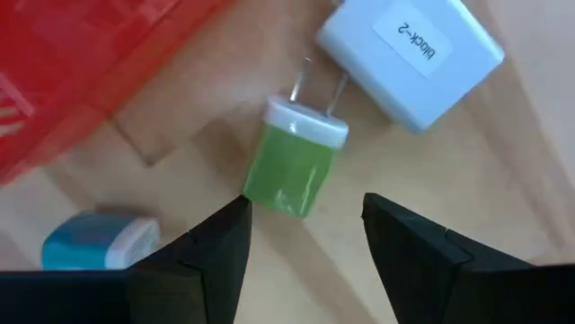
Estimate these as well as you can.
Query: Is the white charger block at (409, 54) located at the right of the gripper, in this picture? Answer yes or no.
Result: yes
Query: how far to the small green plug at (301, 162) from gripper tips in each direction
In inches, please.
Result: 0.2 in to the left, 0.7 in up, 0.3 in forward
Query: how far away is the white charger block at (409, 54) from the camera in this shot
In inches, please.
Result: 3.7 in
